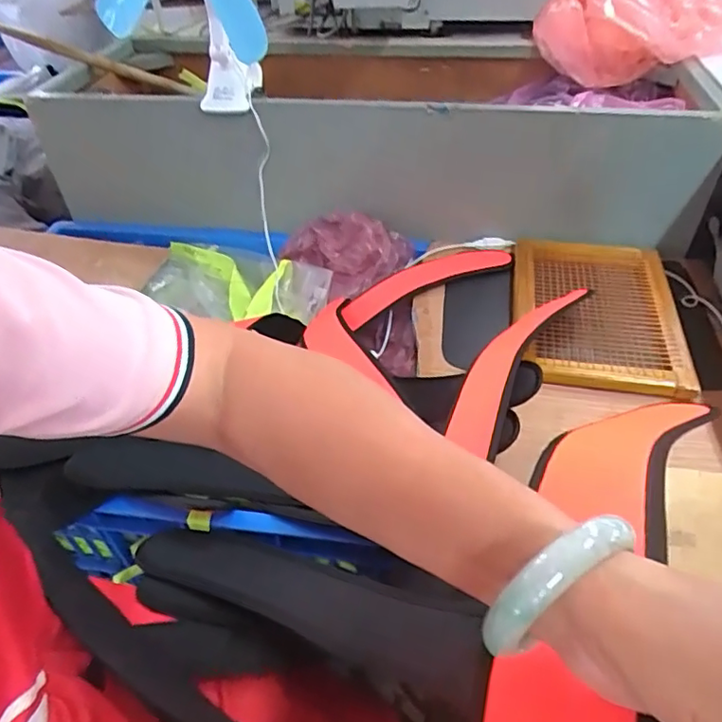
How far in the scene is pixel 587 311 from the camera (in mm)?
822

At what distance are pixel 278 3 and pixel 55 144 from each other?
63.2 cm

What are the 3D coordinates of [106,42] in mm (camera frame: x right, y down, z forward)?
(-751, -941, 1646)

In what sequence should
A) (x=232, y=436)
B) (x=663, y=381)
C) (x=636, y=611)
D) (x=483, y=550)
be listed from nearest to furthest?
(x=636, y=611) < (x=483, y=550) < (x=232, y=436) < (x=663, y=381)

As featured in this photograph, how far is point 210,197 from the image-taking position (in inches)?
41.40

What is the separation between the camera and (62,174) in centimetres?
107.5

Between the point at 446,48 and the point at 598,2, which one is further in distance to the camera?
the point at 446,48

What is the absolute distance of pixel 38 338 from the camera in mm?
243

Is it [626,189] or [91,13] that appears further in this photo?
[91,13]

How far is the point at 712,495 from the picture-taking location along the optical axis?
36.6cm

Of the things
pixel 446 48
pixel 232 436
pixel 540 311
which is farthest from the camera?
pixel 446 48

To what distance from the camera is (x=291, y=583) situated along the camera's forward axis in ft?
1.822

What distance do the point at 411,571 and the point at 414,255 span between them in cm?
61.5

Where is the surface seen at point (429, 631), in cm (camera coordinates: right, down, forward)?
(5.5, 21.7, 44.7)

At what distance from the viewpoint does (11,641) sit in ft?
0.907

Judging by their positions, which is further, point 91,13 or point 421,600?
point 91,13

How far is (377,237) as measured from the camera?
98.1 cm

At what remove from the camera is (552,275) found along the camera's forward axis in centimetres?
87.7

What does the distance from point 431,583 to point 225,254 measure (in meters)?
0.760

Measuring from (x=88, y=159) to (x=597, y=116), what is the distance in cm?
90.7

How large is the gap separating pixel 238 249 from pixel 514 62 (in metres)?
0.667

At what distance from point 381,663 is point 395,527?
246 millimetres

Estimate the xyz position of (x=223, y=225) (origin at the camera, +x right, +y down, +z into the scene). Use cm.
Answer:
(-26.4, -25.8, 106.6)
